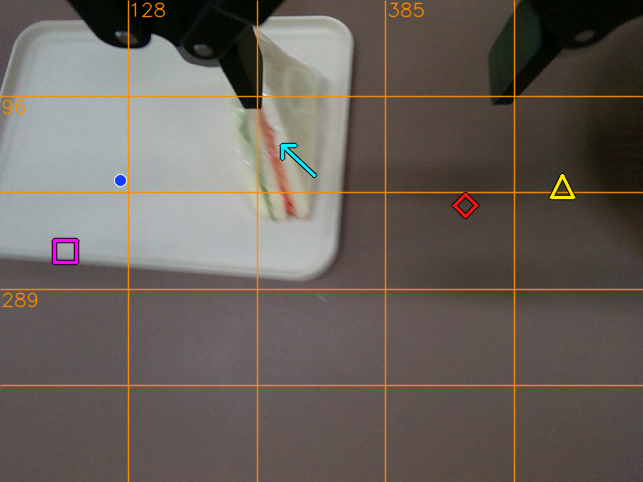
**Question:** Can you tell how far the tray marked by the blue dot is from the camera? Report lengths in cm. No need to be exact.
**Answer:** Depth: 39 cm.

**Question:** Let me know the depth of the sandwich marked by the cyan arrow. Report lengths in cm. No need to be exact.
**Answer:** Its depth is about 37 cm.

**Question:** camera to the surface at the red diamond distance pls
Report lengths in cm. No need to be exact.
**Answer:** 34 cm, roughly.

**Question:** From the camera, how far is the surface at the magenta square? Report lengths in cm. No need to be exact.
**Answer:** Roughly 38 cm.

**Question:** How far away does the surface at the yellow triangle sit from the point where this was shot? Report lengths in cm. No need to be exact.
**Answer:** The surface at the yellow triangle sits about 34 cm away.

